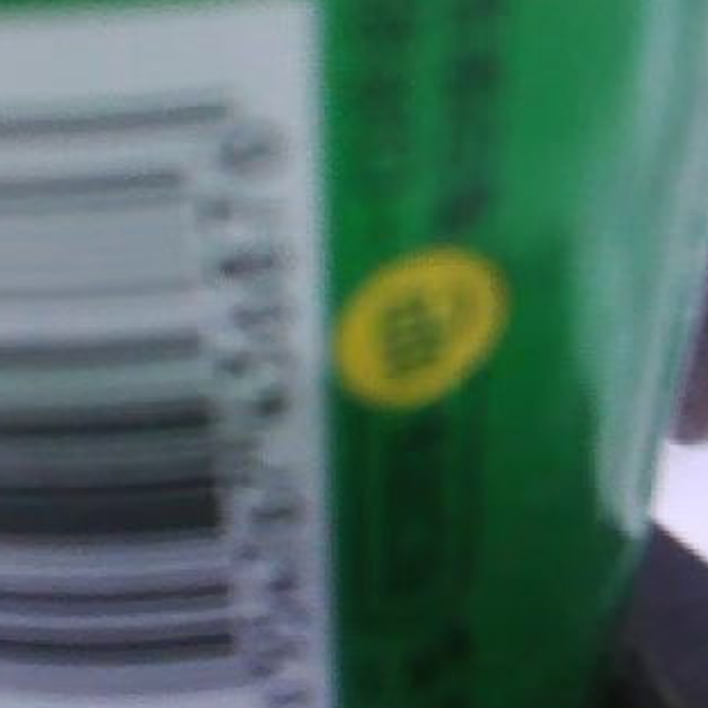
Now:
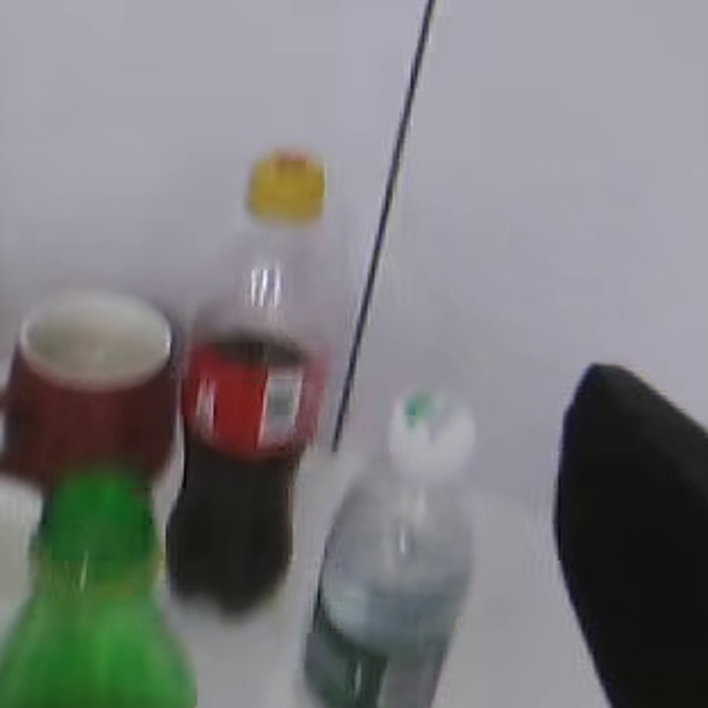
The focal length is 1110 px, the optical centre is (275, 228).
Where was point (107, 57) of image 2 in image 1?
out of view
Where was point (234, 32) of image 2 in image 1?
out of view
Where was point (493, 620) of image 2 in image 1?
out of view
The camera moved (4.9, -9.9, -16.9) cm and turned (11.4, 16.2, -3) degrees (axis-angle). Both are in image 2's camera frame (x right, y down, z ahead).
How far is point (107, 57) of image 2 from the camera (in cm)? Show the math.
In image 1: out of view, so can't triangulate
Estimated depth ≈ 61.0 cm
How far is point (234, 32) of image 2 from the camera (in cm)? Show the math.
In image 1: out of view, so can't triangulate
Estimated depth ≈ 58.5 cm
